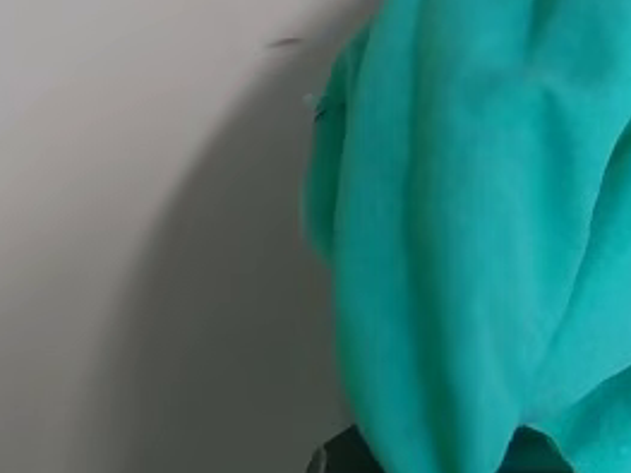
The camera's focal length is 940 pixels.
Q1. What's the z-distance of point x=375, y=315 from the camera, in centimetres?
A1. 7.3

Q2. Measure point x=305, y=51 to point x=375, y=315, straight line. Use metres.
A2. 0.096

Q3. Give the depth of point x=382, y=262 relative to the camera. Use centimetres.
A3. 7.5

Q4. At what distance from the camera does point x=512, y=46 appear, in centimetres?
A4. 8.1

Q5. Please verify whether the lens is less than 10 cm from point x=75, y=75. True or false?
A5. false

